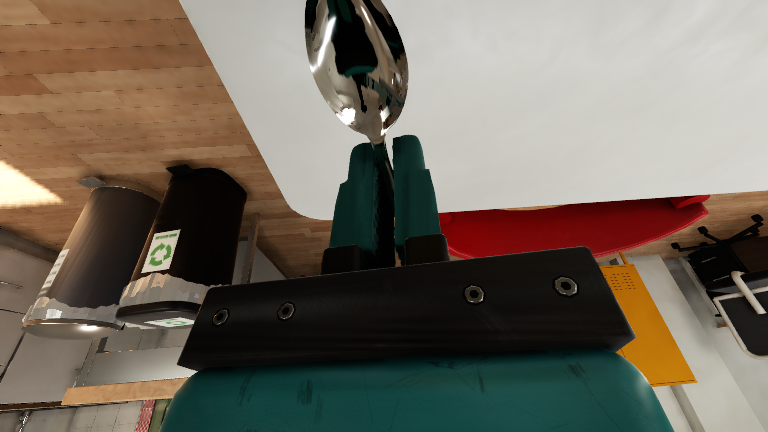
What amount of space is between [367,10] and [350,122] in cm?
3.2

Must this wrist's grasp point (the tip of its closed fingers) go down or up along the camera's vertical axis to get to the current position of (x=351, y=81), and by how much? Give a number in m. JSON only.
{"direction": "up", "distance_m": 0.025}

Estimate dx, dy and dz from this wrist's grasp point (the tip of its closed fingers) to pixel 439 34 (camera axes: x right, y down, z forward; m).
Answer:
(0.034, -0.104, 0.067)

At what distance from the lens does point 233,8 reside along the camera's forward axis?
6.85 inches

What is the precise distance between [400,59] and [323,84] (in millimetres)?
25

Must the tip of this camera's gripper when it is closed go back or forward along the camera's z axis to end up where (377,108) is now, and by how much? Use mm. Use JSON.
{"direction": "back", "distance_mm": 30}

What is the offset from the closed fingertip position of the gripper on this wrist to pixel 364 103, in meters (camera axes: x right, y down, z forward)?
(-0.011, -0.019, -0.031)

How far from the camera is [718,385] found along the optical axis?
244.1 centimetres

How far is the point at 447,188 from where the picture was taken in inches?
14.02

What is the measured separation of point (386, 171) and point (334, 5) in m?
0.05

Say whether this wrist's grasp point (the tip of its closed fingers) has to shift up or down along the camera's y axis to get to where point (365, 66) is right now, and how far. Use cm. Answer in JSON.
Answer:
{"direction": "up", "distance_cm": 2.8}

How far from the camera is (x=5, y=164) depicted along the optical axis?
1.25 meters

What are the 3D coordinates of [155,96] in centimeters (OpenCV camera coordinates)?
(-81.8, -42.8, 103.4)

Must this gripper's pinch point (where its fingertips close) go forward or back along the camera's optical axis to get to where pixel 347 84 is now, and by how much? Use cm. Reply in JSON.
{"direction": "back", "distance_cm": 3.5}

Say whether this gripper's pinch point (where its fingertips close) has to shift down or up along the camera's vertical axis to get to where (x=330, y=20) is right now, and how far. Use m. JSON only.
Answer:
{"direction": "up", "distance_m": 0.035}

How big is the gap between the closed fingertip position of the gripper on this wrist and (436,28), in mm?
127

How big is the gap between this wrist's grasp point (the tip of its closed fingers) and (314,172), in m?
0.20

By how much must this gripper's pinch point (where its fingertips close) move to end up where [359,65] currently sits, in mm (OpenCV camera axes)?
(-12, -29, -38)

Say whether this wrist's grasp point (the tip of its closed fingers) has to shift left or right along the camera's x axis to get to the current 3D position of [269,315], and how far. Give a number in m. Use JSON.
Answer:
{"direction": "left", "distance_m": 0.031}

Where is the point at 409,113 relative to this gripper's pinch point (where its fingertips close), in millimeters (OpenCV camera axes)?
(18, -70, 122)
